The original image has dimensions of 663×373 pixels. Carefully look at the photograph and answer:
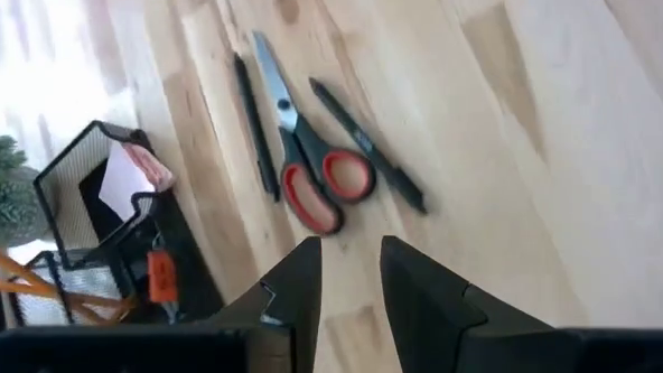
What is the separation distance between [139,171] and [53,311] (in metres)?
0.22

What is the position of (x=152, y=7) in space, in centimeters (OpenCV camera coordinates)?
(-19.2, -19.3, 38.7)

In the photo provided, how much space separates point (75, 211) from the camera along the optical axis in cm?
39.0

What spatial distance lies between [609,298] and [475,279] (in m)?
0.08

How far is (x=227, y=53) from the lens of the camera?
347mm

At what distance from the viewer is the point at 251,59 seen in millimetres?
337

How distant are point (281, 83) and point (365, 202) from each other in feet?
0.42

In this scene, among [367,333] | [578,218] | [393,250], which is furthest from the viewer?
[367,333]

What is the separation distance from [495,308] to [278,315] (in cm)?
3.8

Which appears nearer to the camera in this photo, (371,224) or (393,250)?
(393,250)

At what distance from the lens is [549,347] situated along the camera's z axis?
0.04 meters

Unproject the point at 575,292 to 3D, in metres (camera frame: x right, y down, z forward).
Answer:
(0.159, 0.069, 0.236)

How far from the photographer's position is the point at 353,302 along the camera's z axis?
28.5 centimetres

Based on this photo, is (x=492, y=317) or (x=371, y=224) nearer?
(x=492, y=317)

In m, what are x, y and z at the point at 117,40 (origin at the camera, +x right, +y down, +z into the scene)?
(-0.241, -0.163, 0.402)

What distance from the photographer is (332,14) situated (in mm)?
312

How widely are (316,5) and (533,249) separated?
261mm

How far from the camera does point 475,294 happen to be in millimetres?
69

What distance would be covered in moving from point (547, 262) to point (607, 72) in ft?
0.43

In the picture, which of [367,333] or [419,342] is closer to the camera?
[419,342]

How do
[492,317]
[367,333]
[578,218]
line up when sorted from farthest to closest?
[367,333] > [578,218] > [492,317]

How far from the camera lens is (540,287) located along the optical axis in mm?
243

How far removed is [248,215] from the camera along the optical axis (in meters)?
0.32
